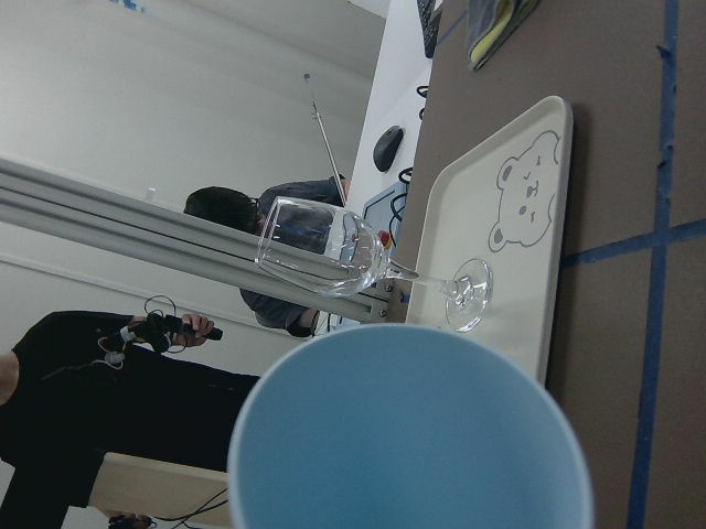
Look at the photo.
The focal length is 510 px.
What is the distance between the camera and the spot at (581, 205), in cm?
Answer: Somewhere near 37.4 cm.
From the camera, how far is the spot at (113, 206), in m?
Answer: 0.551 m, roughly.
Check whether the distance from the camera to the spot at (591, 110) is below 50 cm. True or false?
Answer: True
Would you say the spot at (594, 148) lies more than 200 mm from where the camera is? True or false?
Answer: True
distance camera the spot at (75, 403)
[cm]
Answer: It's roughly 106.6 cm from the lens.
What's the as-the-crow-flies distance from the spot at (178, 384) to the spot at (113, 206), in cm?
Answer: Around 92.9 cm, point to point.
